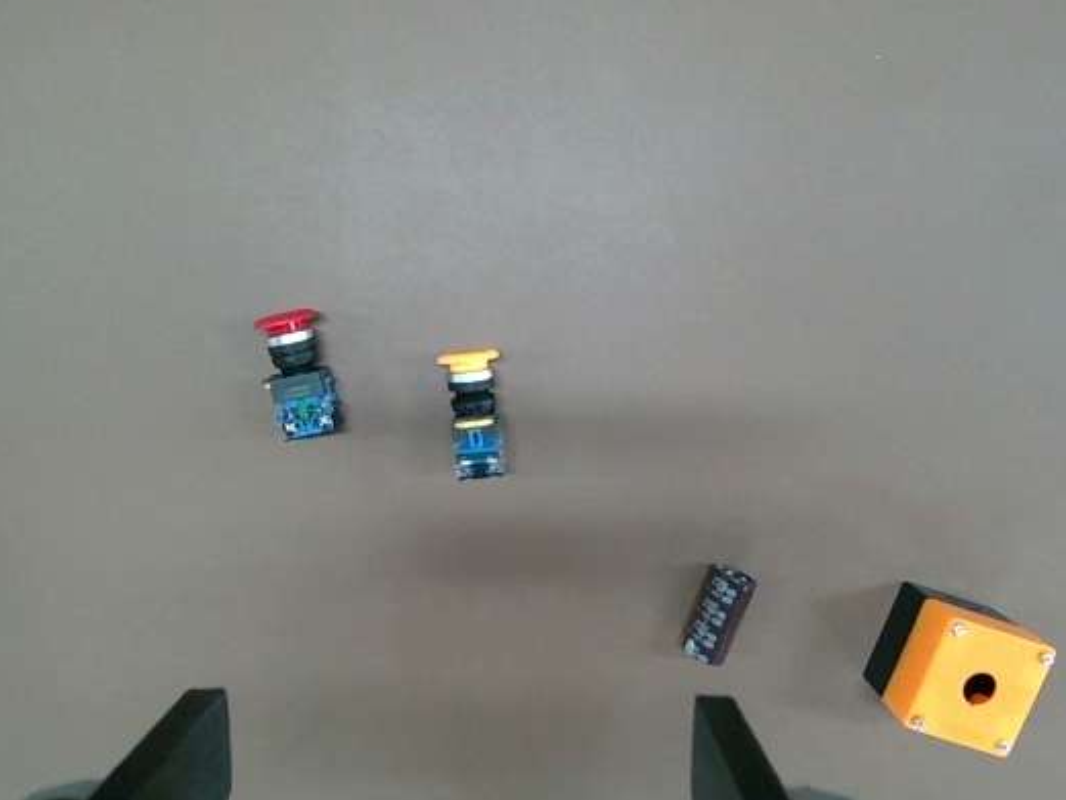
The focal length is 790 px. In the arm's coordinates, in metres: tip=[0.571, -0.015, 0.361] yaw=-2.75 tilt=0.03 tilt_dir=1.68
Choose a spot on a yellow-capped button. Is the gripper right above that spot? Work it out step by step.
Yellow-capped button: at (473, 414)
Going straight down, the gripper lands at: (502, 446)
Gap right in the image ≈ -0.018 m
Gap up in the image ≈ 0.019 m
Image right, in the arm's axes = (cos(yaw), sin(yaw)) = (cos(-2.75), sin(-2.75)) = (-0.924, -0.382)
Image up, in the arm's axes = (-sin(yaw), cos(yaw)) = (0.382, -0.924)
Move = gap right × image right + gap up × image up = -0.018 × (-0.924, -0.382) + 0.019 × (0.382, -0.924) = (0.024, -0.011) m
Target = tip + move = (0.571, -0.015) + (0.024, -0.011) = (0.595, -0.026) m
Distance to move = √(0.024² + (-0.011)²) = 0.026 m
Lined up (within 0.02 m)? 0.026 ≥ 0.02, so no
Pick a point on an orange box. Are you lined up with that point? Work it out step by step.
Orange box: at (958, 670)
Going straight down, the gripper lands at: (502, 446)
Gap right in the image ≈ 0.281 m
Gap up in the image ≈ -0.139 m
Image right, in the arm's axes = (cos(yaw), sin(yaw)) = (cos(-2.75), sin(-2.75)) = (-0.924, -0.382)
Image up, in the arm's axes = (-sin(yaw), cos(yaw)) = (0.382, -0.924)
Move = gap right × image right + gap up × image up = 0.281 × (-0.924, -0.382) + (-0.139) × (0.382, -0.924) = (-0.313, 0.021) m
Target = tip + move = (0.571, -0.015) + (-0.313, 0.021) = (0.258, 0.006) m
Distance to move = √((-0.313)² + 0.021²) = 0.314 m
Lined up (within 0.02 m)? 0.314 ≥ 0.02, so no
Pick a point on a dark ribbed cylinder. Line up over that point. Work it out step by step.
Dark ribbed cylinder: at (721, 612)
Going straight down, the gripper lands at: (502, 446)
Gap right in the image ≈ 0.140 m
Gap up in the image ≈ -0.113 m
Image right, in the arm's axes = (cos(yaw), sin(yaw)) = (cos(-2.75), sin(-2.75)) = (-0.924, -0.382)
Image up, in the arm's axes = (-sin(yaw), cos(yaw)) = (0.382, -0.924)
Move = gap right × image right + gap up × image up = 0.140 × (-0.924, -0.382) + (-0.113) × (0.382, -0.924) = (-0.173, 0.051) m
Target = tip + move = (0.571, -0.015) + (-0.173, 0.051) = (0.398, 0.036) m
Distance to move = √((-0.173)² + 0.051²) = 0.180 m
Lined up before moving (within 0.02 m)? 0.180 ≥ 0.02, so no
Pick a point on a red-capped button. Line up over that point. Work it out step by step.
Red-capped button: at (293, 373)
Going straight down, the gripper lands at: (502, 446)
Gap right in the image ≈ -0.130 m
Gap up in the image ≈ 0.046 m
Image right, in the arm's axes = (cos(yaw), sin(yaw)) = (cos(-2.75), sin(-2.75)) = (-0.924, -0.382)
Image up, in the arm's axes = (-sin(yaw), cos(yaw)) = (0.382, -0.924)
Move = gap right × image right + gap up × image up = -0.130 × (-0.924, -0.382) + 0.046 × (0.382, -0.924) = (0.138, 0.007) m
Target = tip + move = (0.571, -0.015) + (0.138, 0.007) = (0.709, -0.008) m
Distance to move = √(0.138² + 0.007²) = 0.138 m
Lined up before moving (within 0.02 m)? 0.138 ≥ 0.02, so no
